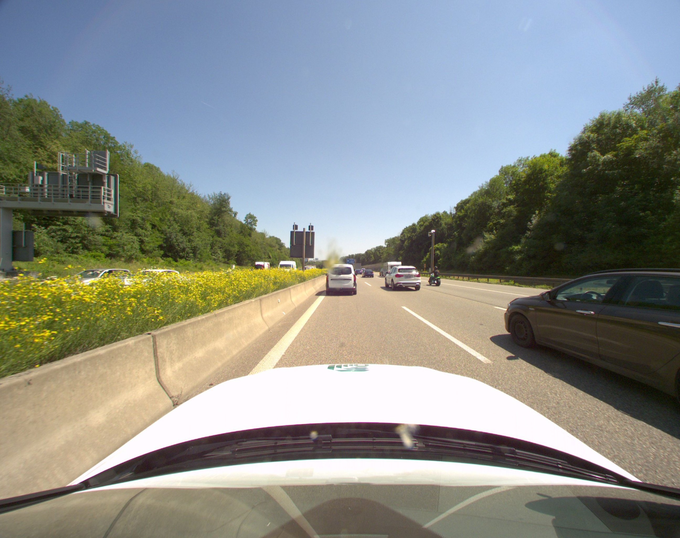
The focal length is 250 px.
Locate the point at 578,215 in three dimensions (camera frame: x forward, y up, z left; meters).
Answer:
(23.70, 4.81, -21.73)

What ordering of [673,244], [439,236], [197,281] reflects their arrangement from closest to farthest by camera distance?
1. [197,281]
2. [673,244]
3. [439,236]

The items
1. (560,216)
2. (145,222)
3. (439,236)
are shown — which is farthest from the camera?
(439,236)

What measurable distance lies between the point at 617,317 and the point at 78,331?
18.4 ft

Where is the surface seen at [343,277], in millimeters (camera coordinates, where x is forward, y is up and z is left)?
(14202, -552, 86)

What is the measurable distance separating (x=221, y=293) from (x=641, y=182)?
100 ft

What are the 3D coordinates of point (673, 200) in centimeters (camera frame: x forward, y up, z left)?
(1647, 429, -2127)

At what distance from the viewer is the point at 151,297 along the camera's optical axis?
328 cm

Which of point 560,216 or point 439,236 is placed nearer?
point 560,216

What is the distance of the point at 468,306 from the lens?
32.1 ft

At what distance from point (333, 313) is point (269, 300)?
242 cm

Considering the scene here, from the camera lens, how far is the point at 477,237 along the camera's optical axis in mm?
44603

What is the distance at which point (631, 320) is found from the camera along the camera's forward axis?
2.95 metres

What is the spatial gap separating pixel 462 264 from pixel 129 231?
58388 millimetres

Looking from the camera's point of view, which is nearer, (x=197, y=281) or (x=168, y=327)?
(x=168, y=327)

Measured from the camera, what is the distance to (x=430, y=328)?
6.34 metres

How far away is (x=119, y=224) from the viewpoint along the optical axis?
37100mm

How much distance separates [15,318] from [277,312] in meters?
5.59

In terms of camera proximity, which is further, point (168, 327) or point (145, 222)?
point (145, 222)

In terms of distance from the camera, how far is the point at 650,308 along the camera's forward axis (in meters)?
2.86

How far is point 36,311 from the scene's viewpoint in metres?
1.99

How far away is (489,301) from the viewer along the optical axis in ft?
37.1

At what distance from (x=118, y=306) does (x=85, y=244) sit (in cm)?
4132
